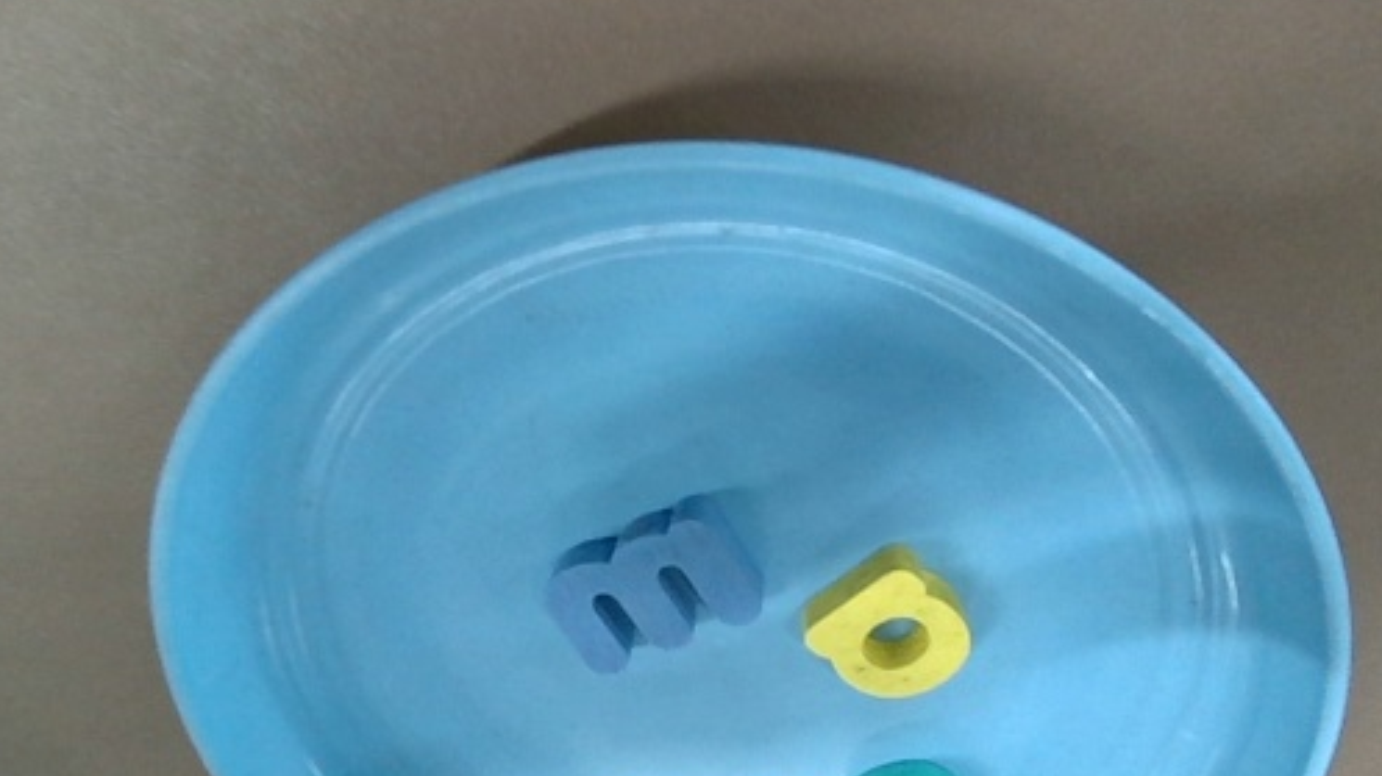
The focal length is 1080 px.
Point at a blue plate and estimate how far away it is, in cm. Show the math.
Pixel: (843, 349)
Edges: (154, 604), (1347, 604)
Span in pixels = 1347 − 154 = 1193 px
Actual span ≈ 19.1 cm
Depth = focal length × actual span / span in pixels = 1080 × 19.1 / 1193 = 17.3 cm
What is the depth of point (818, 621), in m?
0.186
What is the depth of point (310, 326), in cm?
16.3
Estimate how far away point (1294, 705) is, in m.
0.172
